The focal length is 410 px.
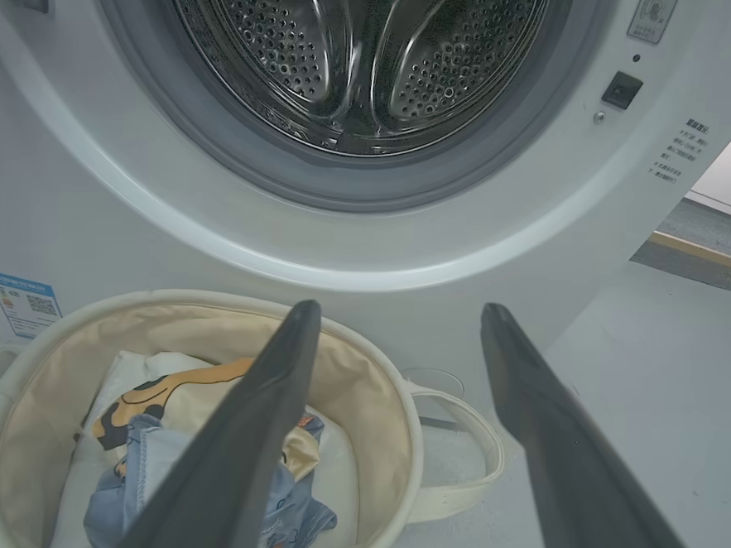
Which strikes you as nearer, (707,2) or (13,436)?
(707,2)

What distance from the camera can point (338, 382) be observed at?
0.440m

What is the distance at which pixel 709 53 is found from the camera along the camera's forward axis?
0.234 m

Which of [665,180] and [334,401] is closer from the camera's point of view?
[665,180]

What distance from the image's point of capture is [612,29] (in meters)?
0.246

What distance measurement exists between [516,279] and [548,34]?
20.6cm

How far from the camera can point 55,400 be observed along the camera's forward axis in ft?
1.094

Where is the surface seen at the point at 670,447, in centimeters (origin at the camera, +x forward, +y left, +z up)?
(67.2, -54.3, -31.3)

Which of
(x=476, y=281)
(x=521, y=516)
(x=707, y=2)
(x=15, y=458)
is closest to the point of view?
(x=707, y=2)

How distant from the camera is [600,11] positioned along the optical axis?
239 mm

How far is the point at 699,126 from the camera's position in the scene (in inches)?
10.43

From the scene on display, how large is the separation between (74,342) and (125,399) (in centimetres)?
6.6

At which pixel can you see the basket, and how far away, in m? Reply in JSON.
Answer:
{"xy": [381, 443], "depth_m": 0.379}

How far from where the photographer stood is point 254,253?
0.403 m

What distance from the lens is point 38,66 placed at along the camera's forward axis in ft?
0.980

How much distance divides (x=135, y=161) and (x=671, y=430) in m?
0.916

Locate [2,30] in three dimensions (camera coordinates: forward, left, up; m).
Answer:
(0.278, 0.239, 0.161)

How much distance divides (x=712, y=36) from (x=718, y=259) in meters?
1.154
